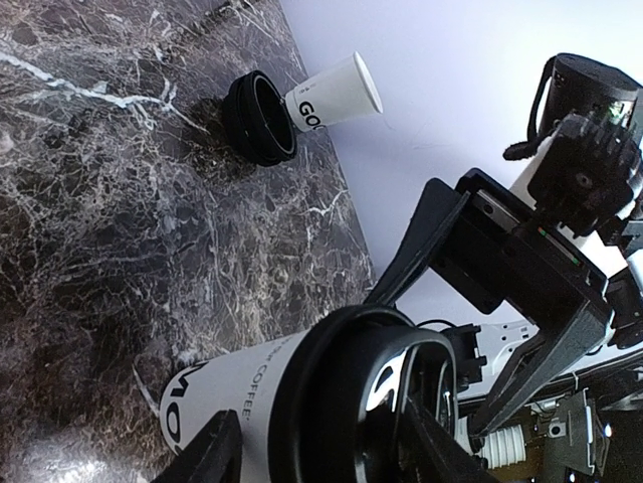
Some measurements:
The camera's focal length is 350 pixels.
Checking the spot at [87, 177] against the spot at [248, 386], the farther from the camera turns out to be the spot at [87, 177].
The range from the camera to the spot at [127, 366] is 5.7 inches.
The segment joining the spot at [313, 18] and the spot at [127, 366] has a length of 28.0 inches.
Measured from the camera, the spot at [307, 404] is 3.4 inches away.
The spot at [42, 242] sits 4.7 inches from the camera.
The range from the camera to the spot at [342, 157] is 25.8 inches.
